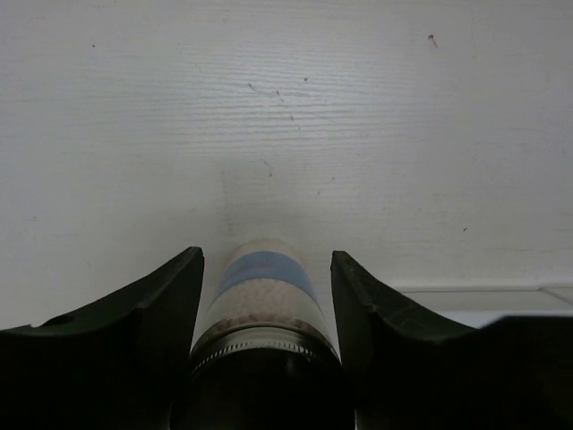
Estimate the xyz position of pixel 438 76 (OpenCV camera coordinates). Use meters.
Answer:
(0.108, -0.096, 0.237)

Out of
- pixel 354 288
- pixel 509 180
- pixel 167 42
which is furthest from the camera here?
pixel 509 180

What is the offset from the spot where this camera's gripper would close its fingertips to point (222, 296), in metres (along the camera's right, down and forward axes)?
(-0.019, 0.017, 0.002)

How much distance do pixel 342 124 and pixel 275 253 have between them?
3.95 inches

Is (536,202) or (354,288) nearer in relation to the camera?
(354,288)

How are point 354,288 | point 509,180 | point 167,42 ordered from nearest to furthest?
point 354,288 → point 167,42 → point 509,180

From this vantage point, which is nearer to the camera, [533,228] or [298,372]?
[298,372]

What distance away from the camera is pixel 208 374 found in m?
0.102

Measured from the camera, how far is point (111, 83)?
0.228 meters

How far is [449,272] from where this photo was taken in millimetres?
258

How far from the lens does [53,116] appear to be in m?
0.229

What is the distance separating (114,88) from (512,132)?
0.274 m

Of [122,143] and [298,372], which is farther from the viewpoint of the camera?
[122,143]

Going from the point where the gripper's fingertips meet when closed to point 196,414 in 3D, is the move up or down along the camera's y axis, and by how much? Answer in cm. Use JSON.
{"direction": "down", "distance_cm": 3.9}

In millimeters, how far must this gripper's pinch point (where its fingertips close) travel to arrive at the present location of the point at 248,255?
62

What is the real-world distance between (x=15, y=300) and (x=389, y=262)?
268mm

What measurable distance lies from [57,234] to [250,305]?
18.2cm

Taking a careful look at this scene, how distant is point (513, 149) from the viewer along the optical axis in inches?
9.71

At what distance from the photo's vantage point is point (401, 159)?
244mm

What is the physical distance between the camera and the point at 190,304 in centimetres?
12.7

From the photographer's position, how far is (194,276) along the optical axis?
13.2 centimetres

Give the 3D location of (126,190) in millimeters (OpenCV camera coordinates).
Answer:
(-104, -19, 238)

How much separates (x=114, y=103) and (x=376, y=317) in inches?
8.77

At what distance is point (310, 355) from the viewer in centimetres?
10.3

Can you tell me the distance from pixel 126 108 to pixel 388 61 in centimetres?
17.7

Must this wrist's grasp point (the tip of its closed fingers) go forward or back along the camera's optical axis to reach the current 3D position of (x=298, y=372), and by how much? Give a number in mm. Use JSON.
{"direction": "back", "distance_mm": 50}

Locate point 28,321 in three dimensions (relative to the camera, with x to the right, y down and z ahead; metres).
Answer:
(-0.180, 0.073, 0.249)
